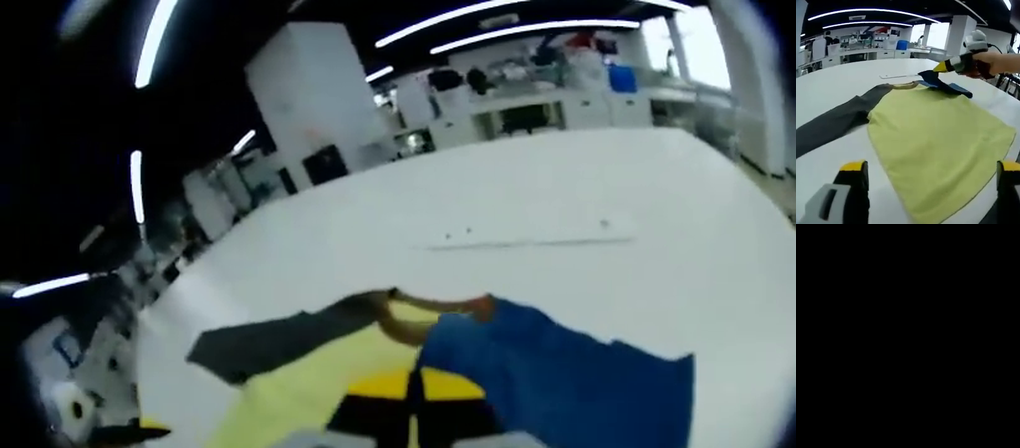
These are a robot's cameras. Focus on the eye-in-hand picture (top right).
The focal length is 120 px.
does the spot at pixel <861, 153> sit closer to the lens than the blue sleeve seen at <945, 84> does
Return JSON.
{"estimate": true}

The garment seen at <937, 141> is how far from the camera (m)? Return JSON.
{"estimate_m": 0.220}

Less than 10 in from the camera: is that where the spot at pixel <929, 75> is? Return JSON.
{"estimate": false}

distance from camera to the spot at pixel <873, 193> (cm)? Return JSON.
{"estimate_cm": 13.1}

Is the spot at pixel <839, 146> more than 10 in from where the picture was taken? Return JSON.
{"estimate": false}

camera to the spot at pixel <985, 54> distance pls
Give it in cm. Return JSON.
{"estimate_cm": 23.4}

